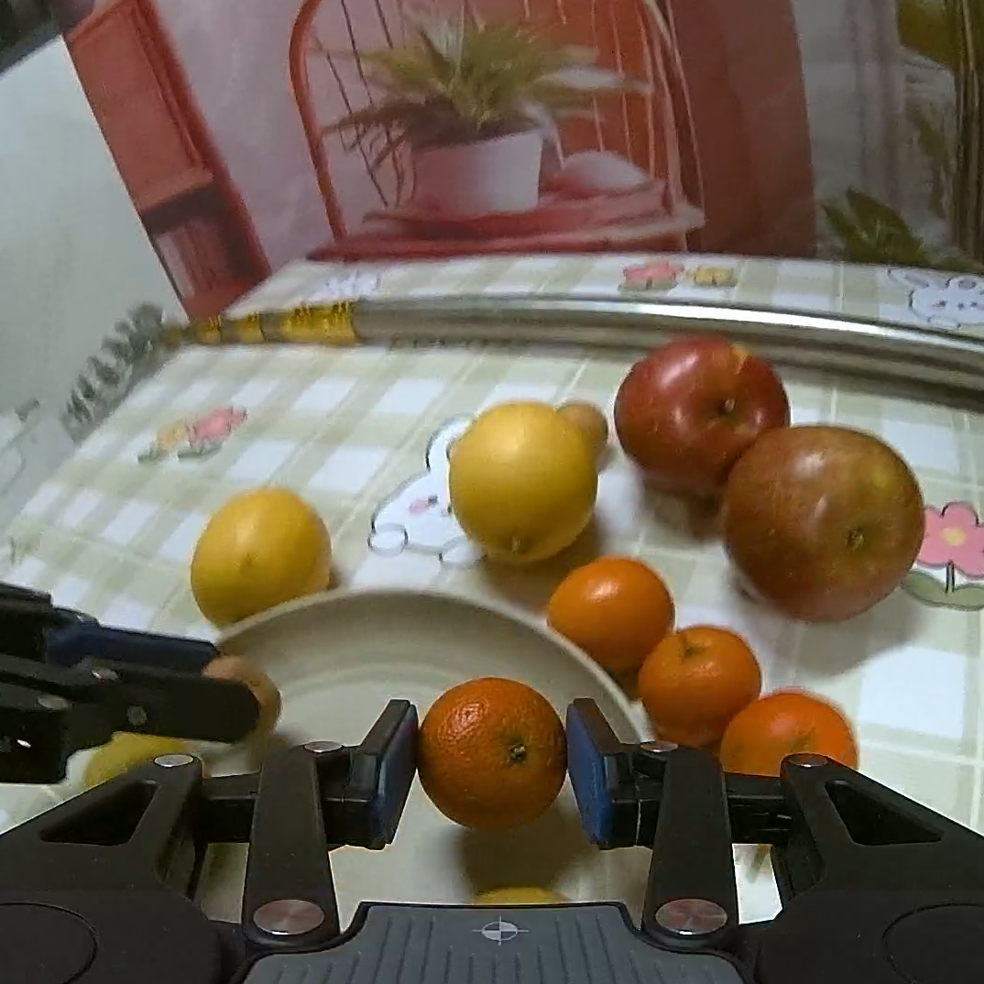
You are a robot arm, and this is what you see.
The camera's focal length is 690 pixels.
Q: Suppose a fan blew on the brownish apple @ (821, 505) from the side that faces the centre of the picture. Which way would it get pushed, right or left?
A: Right.
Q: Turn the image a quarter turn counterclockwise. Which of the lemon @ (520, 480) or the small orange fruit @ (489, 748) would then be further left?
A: The lemon.
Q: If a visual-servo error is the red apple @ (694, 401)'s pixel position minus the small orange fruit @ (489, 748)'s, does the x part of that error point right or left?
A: Right.
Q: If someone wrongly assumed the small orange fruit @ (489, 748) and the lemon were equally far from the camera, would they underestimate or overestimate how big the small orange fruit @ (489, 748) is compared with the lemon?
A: Overestimate.
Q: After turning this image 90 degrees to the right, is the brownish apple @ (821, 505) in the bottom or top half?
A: Bottom.
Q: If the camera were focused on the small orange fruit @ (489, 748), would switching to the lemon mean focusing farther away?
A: Yes.
